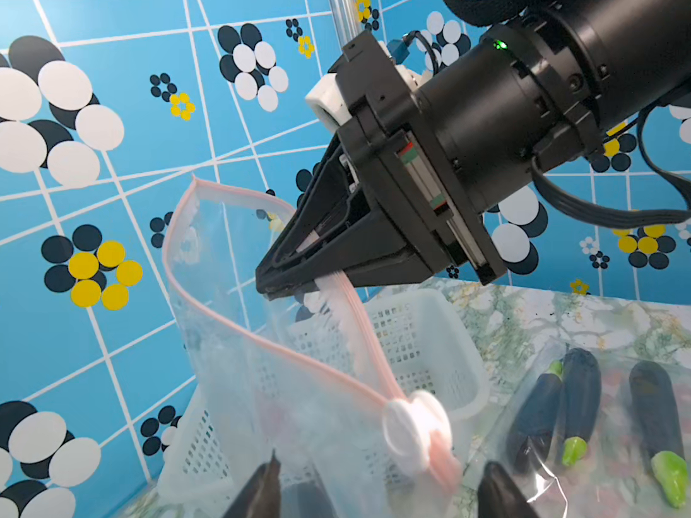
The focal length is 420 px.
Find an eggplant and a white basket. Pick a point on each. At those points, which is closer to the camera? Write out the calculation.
Eggplant: at (656, 412), depth ≈ 44.6 cm
White basket: at (433, 357), depth ≈ 63.4 cm
Comparison: 44.6 < 63.4
Closer: eggplant
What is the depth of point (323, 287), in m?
0.177
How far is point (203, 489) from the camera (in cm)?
41.2
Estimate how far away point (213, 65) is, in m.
0.680
